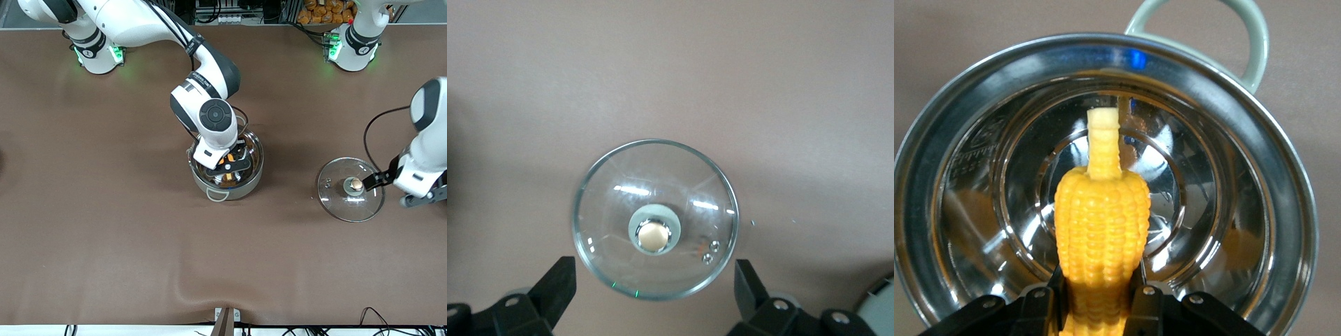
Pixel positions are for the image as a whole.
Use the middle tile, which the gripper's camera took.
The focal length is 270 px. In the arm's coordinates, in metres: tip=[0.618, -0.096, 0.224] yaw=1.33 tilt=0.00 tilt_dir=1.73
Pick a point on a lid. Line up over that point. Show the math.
Lid: pixel (657, 190)
Where the gripper would land: (665, 200)
Gap right in the picture: about -0.012 m
Gap up in the picture: about 0.016 m
Picture right, in the arm's axes = (cos(yaw), sin(yaw)) = (cos(1.33), sin(1.33)) = (0.238, 0.971)
Picture up, in the arm's axes = (-sin(yaw), cos(yaw)) = (-0.971, 0.238)
Move = gap right * picture right + gap up * picture up = -0.012 * (0.238, 0.971) + 0.016 * (-0.971, 0.238) = (-0.018, -0.008) m
Goal = tip + move = (0.618, -0.096) + (-0.018, -0.008) = (0.600, -0.104) m
Length of the move = sqrt((-0.018)^2 + (-0.008)^2) = 0.01970 m
Lined up already (within 0.02 m)? 0.01970 < 0.02, so yes
